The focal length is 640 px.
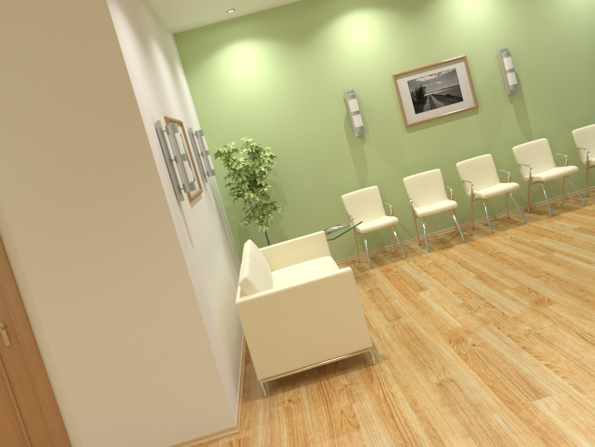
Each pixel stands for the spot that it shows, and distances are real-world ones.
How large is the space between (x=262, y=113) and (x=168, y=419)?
184 inches

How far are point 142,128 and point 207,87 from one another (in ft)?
13.6

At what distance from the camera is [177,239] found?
13.5ft

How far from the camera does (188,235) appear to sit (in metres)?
4.55

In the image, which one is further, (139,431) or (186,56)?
(186,56)

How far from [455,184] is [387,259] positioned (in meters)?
1.43

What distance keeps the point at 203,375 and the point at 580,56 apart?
668 centimetres

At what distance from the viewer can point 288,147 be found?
814cm

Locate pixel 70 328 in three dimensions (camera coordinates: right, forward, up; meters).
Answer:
(-1.44, 4.13, -0.66)

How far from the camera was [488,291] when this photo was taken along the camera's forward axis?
18.5 feet

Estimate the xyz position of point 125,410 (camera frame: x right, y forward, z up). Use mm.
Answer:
(-1110, 4220, -1206)

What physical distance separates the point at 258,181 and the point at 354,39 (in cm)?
225

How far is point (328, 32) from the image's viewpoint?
26.2ft

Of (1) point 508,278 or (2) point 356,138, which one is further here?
(2) point 356,138

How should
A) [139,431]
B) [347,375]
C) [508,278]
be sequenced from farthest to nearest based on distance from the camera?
1. [508,278]
2. [347,375]
3. [139,431]

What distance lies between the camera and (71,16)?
3.89 m

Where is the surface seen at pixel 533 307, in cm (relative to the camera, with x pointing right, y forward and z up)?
(184, 497, -65)

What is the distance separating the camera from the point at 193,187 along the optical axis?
4.49 meters

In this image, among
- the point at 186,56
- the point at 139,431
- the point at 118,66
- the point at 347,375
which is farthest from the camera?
the point at 186,56

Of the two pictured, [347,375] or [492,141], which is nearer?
[347,375]

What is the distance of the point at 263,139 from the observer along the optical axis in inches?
319

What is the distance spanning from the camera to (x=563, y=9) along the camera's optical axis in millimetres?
8124

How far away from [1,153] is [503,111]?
6290 mm
